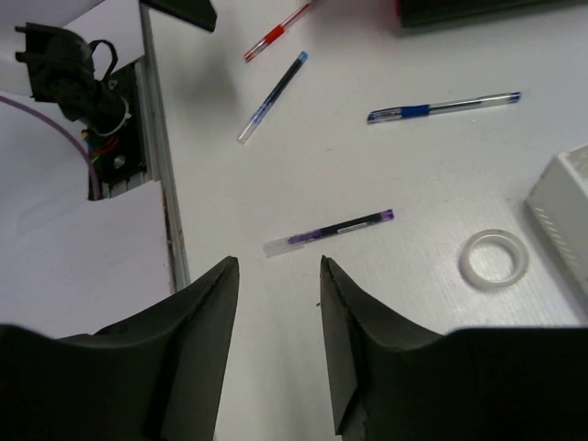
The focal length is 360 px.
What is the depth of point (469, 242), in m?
0.33
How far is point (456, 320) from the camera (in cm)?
31.7
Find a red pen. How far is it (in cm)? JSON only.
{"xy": [274, 34], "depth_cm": 48.7}
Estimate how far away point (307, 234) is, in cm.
38.7
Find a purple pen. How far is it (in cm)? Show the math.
Location: (282, 245)
Opposite edges: (264, 250), (393, 213)
Size in the image = √((393 - 264)² + (250 - 213)²) = 134 px
Real size ≈ 14.4 cm
Distance = focal length × real size / size in the image = 360 × 14.4 / 134 = 38.7 cm
